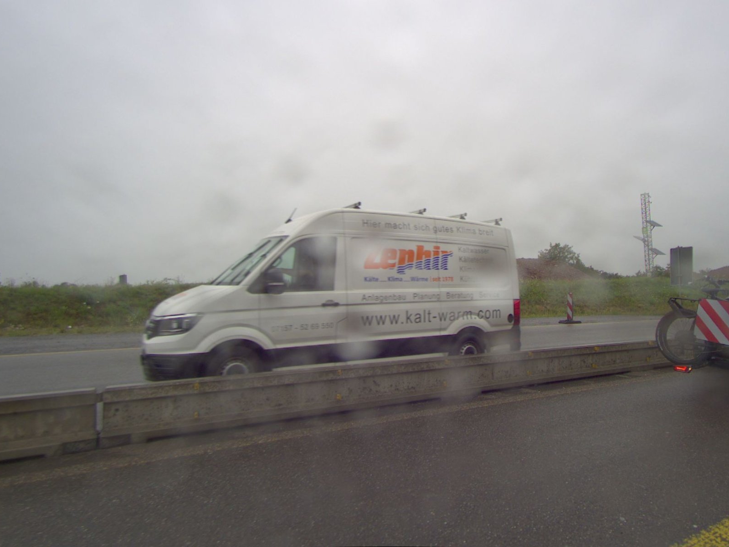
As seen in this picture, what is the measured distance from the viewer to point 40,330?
46.5 ft

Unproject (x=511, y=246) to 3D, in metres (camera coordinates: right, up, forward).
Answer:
(2.58, 0.45, 7.71)

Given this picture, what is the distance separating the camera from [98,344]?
1045cm

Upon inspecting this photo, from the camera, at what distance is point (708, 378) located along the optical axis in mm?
4884

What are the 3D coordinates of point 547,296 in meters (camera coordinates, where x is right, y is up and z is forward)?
(3.35, -0.40, 8.02)

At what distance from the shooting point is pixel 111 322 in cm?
1656

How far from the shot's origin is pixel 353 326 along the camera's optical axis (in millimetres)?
6217

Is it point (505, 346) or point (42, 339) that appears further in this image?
point (42, 339)

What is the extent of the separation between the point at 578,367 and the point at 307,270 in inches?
178

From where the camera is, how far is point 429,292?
22.4ft

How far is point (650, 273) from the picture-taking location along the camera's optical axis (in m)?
5.32

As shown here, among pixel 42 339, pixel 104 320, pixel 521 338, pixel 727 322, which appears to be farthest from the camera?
pixel 104 320

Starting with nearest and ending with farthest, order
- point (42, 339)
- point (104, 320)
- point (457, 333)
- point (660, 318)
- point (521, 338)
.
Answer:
point (660, 318) < point (457, 333) < point (521, 338) < point (42, 339) < point (104, 320)

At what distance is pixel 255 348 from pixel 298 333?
0.58 metres

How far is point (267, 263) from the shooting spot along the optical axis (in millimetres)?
6007

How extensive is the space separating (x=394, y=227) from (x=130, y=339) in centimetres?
769

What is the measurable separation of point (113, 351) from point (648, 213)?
32.5 feet

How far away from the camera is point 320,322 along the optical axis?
19.8ft

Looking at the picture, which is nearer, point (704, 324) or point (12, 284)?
point (704, 324)

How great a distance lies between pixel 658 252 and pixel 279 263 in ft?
15.6

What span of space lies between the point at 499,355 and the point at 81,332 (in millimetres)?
11429

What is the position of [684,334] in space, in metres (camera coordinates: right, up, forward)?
(3.81, -0.69, 5.11)
